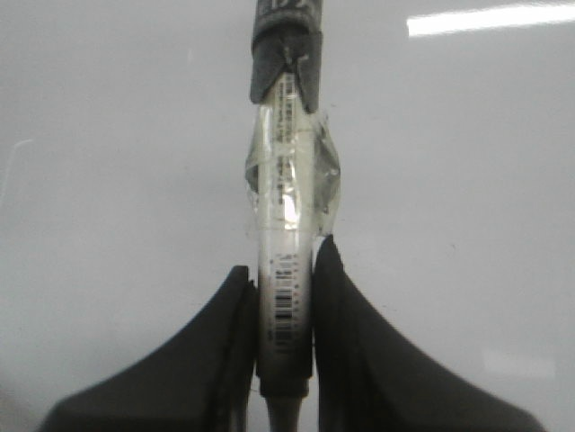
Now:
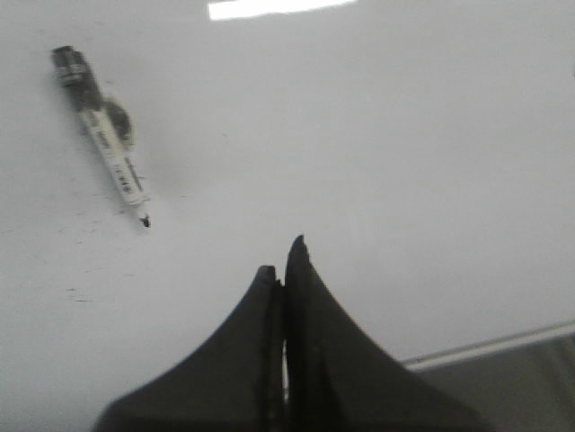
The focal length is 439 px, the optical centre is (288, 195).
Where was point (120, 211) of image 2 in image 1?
hidden
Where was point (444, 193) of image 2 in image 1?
out of view
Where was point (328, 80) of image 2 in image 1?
out of view
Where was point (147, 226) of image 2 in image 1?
hidden
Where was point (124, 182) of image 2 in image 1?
hidden
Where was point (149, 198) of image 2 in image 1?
hidden
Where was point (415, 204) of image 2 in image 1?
out of view
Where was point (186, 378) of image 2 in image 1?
on the gripper
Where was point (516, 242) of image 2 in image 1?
out of view
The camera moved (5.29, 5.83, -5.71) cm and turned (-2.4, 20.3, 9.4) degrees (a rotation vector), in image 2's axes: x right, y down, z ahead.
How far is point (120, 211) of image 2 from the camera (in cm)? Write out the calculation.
In image 1: hidden, so can't triangulate
Depth by eye ≈ 35.5 cm
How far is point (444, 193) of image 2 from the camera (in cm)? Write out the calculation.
In image 1: out of view, so can't triangulate
Depth by eye ≈ 41.0 cm
